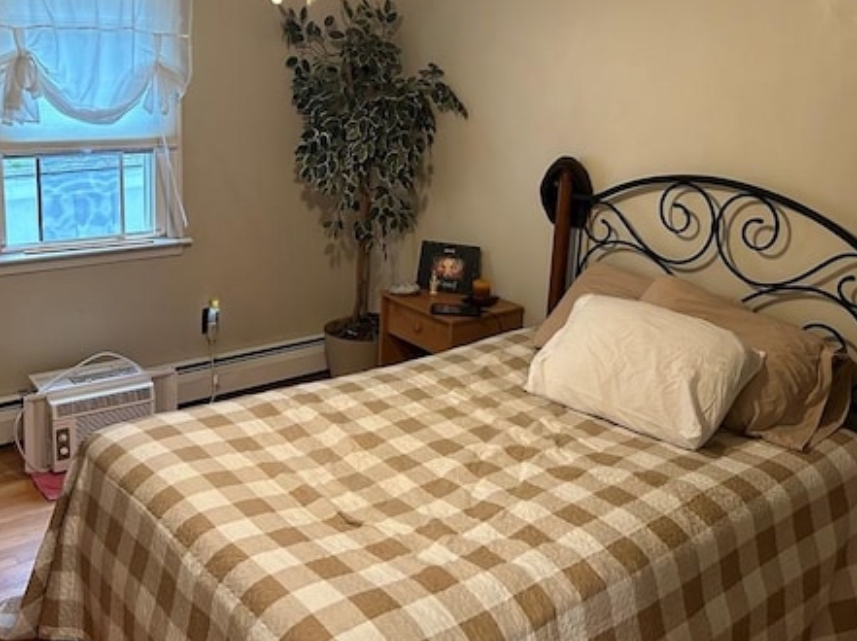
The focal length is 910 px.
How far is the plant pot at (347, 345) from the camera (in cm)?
428.9
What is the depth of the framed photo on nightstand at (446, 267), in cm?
398.0
